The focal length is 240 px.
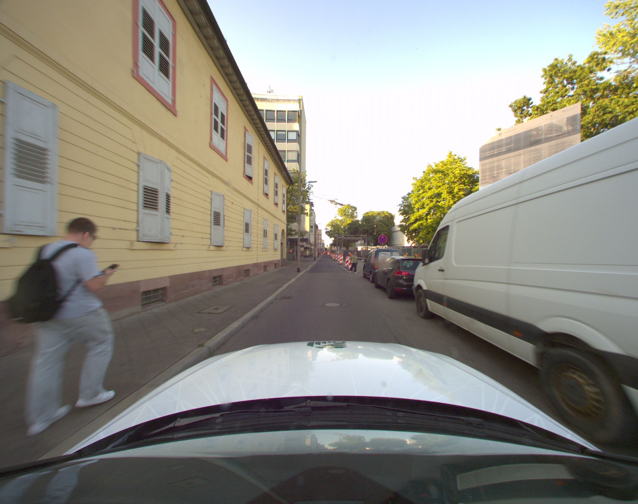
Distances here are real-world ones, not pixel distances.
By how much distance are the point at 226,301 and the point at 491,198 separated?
6792 mm

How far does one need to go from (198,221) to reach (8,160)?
484cm

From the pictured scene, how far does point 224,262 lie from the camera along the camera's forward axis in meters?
10.1

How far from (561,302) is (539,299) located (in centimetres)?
24

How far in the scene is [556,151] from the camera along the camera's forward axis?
251 centimetres

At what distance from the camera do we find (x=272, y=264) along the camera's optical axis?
1888 centimetres

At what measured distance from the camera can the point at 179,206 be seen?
276 inches

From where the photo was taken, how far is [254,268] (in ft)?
46.6

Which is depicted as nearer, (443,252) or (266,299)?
(443,252)

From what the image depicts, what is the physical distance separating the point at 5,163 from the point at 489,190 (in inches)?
265

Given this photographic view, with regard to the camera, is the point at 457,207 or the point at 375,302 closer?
the point at 457,207

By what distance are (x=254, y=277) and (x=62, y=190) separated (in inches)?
388

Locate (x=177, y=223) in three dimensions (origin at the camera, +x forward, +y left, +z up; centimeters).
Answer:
(691, 424, 77)

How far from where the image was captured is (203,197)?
834 cm

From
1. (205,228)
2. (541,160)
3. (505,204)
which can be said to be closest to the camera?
(541,160)

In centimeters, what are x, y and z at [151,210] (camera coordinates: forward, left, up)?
(577, 415, 95)

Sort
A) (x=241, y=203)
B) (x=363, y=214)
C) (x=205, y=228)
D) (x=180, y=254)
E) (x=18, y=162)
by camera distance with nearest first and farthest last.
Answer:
(x=18, y=162) → (x=180, y=254) → (x=205, y=228) → (x=241, y=203) → (x=363, y=214)

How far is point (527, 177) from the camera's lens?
2798mm

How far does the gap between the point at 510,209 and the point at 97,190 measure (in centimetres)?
680

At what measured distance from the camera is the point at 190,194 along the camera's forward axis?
7576mm

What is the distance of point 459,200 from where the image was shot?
4.37 meters

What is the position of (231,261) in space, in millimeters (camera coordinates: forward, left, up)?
(10890, 4181, -508)

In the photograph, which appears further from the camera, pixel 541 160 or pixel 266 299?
pixel 266 299
